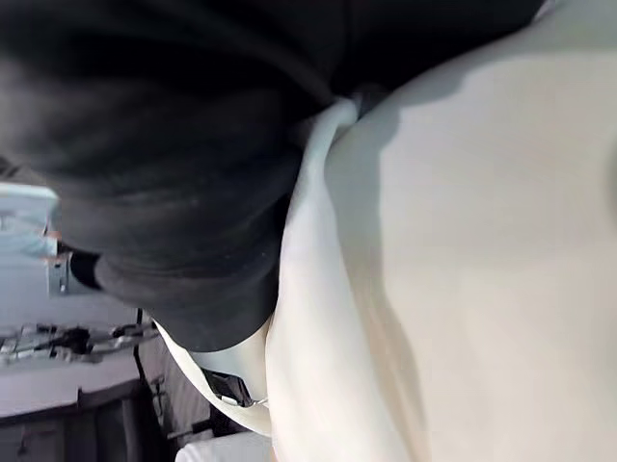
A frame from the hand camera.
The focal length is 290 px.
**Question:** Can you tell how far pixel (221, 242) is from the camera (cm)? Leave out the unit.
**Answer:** 7.0

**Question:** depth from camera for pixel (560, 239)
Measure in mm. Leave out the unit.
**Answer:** 77

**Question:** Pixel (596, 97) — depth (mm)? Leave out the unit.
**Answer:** 73

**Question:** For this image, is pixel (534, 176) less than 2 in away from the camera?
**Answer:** no

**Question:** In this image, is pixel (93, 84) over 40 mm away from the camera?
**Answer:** yes

